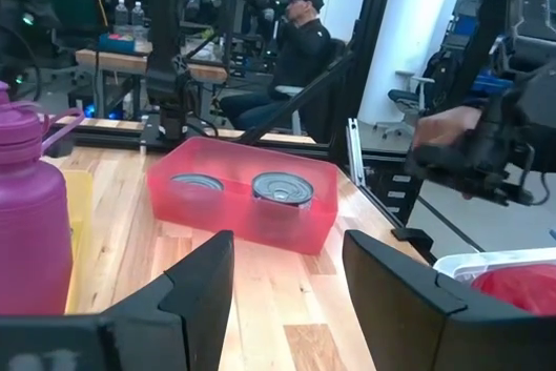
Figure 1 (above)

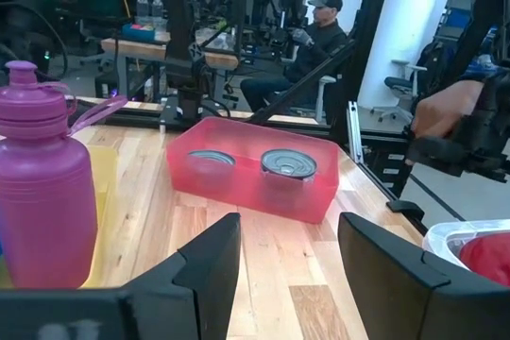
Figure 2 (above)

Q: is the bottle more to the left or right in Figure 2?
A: left
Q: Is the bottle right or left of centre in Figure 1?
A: left
